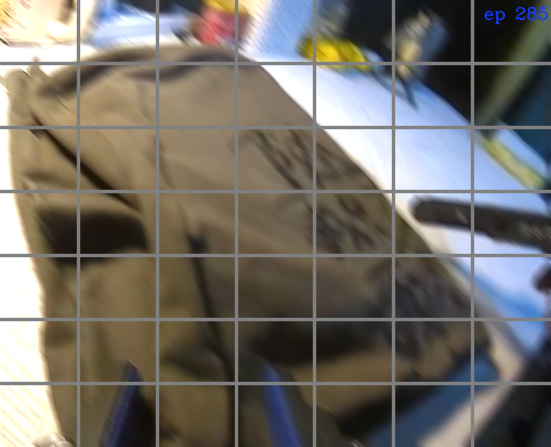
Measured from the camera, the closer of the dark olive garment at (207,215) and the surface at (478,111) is the dark olive garment at (207,215).
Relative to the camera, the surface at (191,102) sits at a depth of 285 mm.
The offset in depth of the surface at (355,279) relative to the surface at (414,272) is -32 mm.
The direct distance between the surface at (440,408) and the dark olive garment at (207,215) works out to 172 mm.
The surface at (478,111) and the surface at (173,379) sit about 1137 mm from each other.
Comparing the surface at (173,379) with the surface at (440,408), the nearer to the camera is the surface at (173,379).
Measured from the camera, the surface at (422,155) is 459 mm away.
